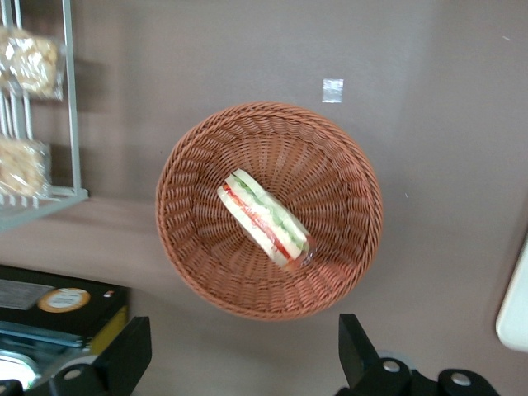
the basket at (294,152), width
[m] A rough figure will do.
0.29 metres
